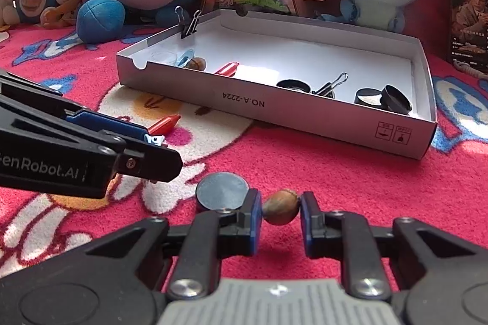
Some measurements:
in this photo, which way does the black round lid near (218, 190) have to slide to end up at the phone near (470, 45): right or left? right
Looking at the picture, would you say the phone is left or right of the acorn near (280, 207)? right
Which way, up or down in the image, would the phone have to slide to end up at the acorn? down
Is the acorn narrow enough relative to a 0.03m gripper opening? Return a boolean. true
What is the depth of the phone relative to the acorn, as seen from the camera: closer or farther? farther
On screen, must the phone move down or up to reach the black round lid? down
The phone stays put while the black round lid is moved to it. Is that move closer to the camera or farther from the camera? farther
